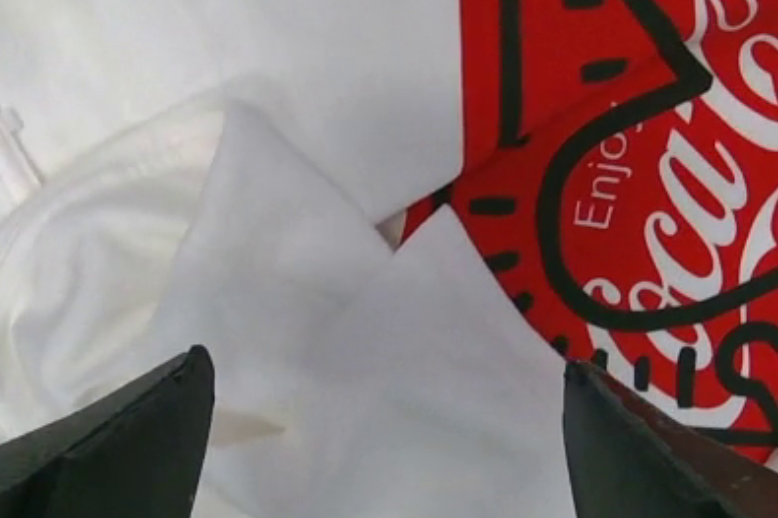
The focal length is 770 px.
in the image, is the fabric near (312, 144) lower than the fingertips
no
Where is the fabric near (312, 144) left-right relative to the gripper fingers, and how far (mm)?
left 27 mm
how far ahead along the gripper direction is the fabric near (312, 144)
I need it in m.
0.099 m
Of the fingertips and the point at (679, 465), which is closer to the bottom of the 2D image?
the point at (679, 465)
